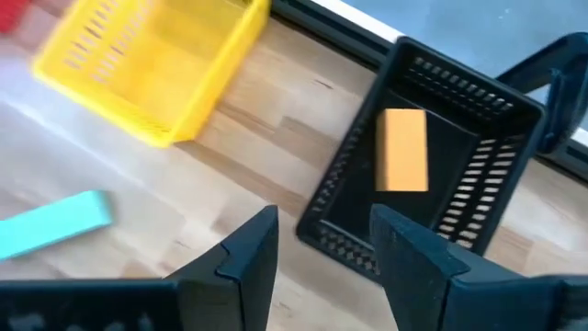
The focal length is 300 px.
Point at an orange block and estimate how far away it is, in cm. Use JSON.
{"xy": [401, 134], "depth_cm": 21.8}
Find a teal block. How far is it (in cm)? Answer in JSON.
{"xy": [39, 228], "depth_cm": 23.0}
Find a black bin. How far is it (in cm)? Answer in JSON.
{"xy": [484, 119], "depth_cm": 23.0}
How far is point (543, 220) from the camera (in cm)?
24.1
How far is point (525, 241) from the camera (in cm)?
24.1
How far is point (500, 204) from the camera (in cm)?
18.9
